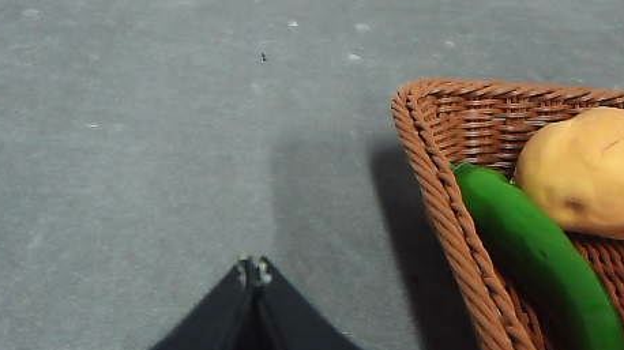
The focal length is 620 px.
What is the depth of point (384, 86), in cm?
49.3
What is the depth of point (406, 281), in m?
0.309
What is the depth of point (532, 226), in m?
0.281
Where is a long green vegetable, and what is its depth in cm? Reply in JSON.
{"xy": [551, 267], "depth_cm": 26.6}
